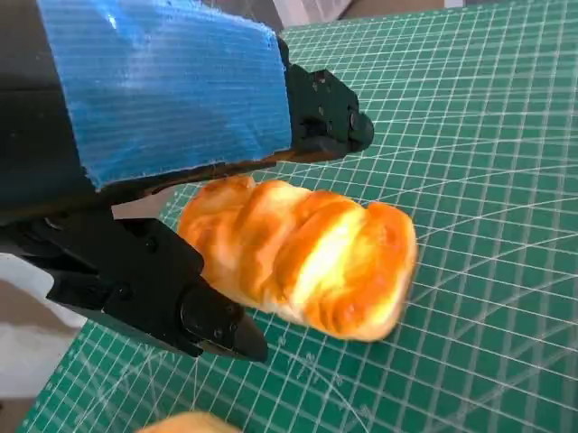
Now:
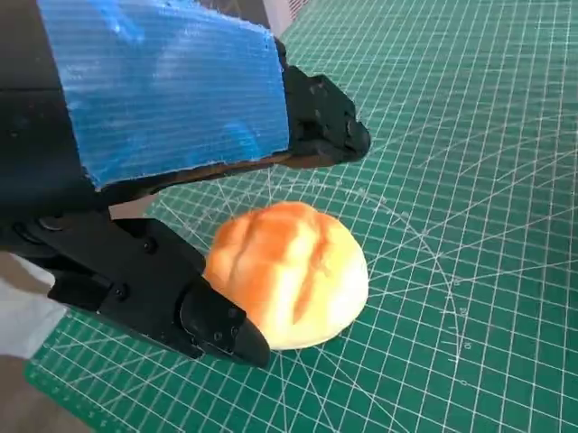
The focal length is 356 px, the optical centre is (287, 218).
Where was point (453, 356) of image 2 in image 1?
out of view
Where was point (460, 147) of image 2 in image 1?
[453, 287]
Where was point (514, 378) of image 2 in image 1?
out of view
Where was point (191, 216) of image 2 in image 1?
[108, 379]
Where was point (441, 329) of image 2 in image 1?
out of view
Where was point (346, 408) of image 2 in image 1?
out of view
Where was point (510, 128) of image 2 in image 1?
[533, 253]
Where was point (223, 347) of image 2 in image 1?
on the gripper
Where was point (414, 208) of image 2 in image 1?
[379, 403]
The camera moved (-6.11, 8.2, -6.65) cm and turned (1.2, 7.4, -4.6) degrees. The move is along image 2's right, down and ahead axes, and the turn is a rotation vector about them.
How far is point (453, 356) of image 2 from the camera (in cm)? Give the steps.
In image 1: out of view, so can't triangulate
Depth by eye ≈ 15.5 cm
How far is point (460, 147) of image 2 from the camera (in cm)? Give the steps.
In image 1: (453, 287)
Lens distortion: small
Without the rotation = (453, 287) rotated by (-1.2, -7.4, 4.6) degrees = (395, 302)
Disparity in y = 302 - 147 = 155 px
Pixels from centre = 302 - 218 = 84 px
Depth = (focal length * move down - pixels from centre * move ahead) / disparity = (356 * 8.2 - 84 * (-6.65)) / 155 = (2919.2 - (-558.6)) / 155 = 3477.8 / 155 = 22.4 cm
